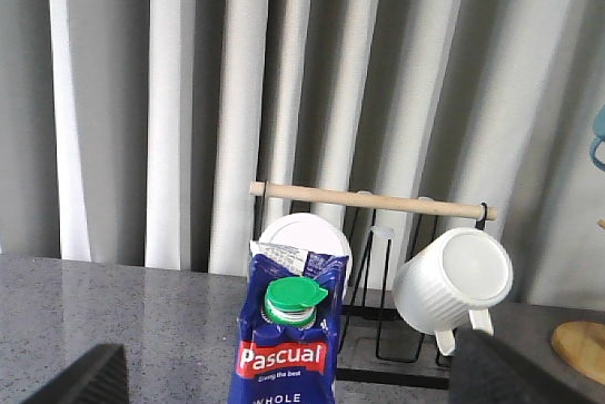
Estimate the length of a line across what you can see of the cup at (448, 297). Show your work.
Actual size ≈ 11.5 cm
Edges: (412, 326), (506, 253)
Size in pixels = √((506 - 412)² + (326 - 253)²) = 119 px
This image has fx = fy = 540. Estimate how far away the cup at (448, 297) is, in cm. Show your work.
Depth = focal length · actual size / size in pixels = 540 · 11.5 / 119 = 52.2 cm
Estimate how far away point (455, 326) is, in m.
0.524
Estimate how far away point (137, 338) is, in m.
0.568
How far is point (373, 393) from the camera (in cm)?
53.4
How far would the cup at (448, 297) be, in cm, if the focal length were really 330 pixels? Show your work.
Depth = focal length · actual size / size in pixels = 330 · 11.5 / 119 = 31.9 cm
